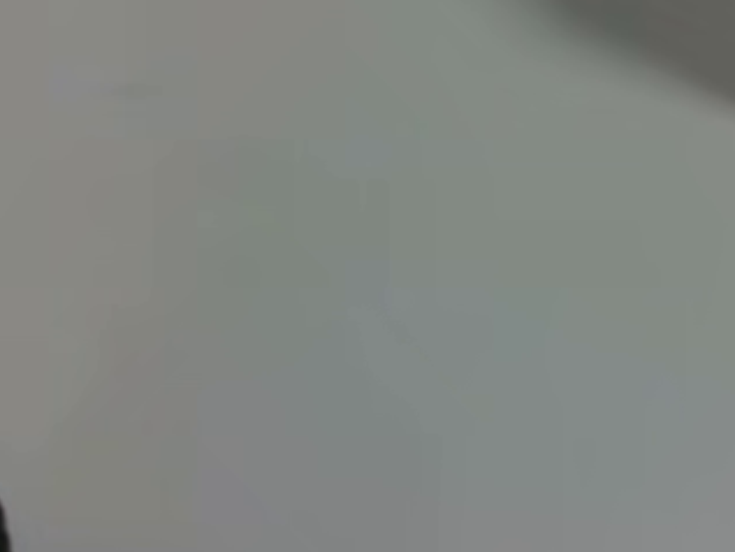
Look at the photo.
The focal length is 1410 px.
[INFO] farther of the surface at [706, 485] and the surface at [251, 86]: surface at [251, 86]
[INFO] true distance the surface at [251, 86] to the surface at [534, 223] (mm): 100
[INFO] the surface at [724, 10] z distance from camera (mm): 428
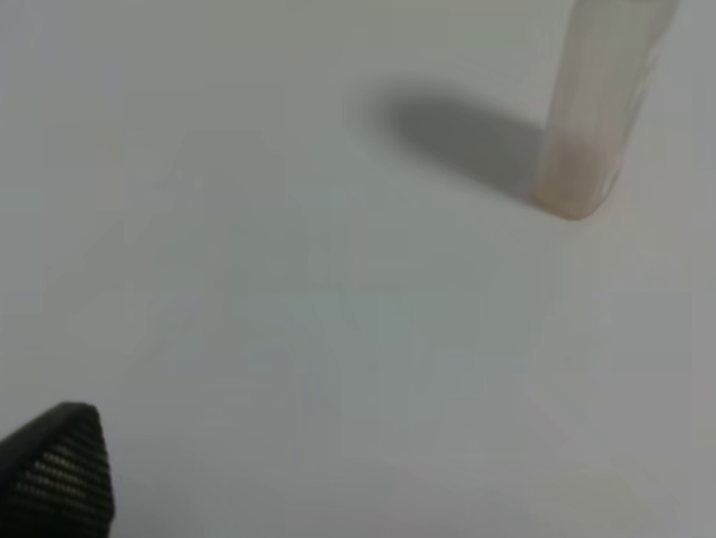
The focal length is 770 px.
[INFO] farther of the surface at [321, 377] and the surface at [96, 18]: surface at [96, 18]
[INFO] true distance the surface at [684, 411] to the surface at [553, 401] (mm): 54
[INFO] the surface at [347, 387] z distance from camera (mm): 338
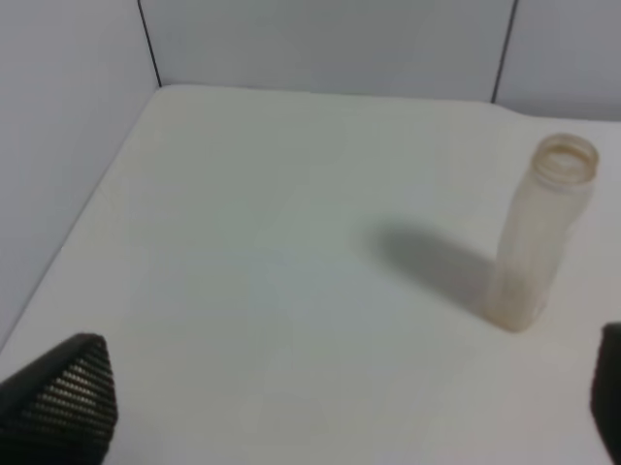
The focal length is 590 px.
[INFO] farther of the surface at [533, 199] and the surface at [251, 80]: surface at [251, 80]
[INFO] true distance the surface at [217, 230] to the surface at [447, 387] (mm): 232
[INFO] the surface at [78, 183] z distance from camera (mm): 527
